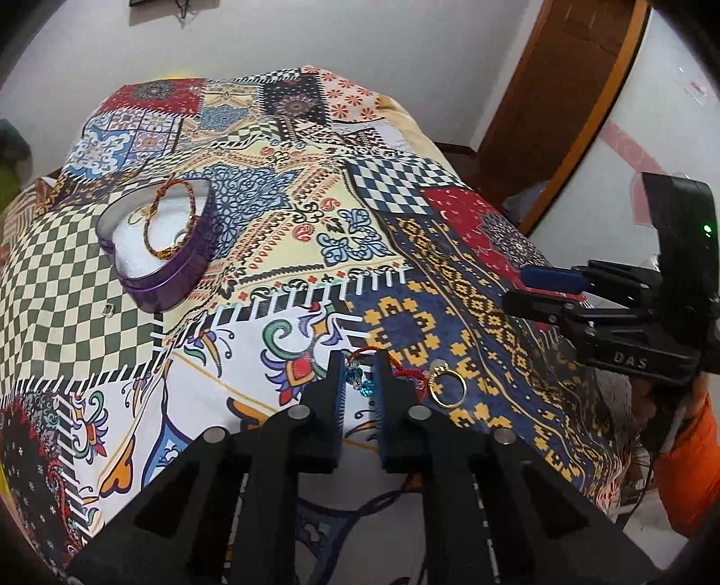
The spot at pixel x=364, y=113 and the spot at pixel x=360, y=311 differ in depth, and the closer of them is the spot at pixel x=360, y=311.
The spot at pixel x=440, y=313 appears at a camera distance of 6.2 inches.
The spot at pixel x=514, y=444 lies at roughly 2.4 inches from the camera.
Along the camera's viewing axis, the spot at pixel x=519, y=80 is 49.8 inches out.
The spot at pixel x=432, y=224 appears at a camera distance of 10.0 inches.
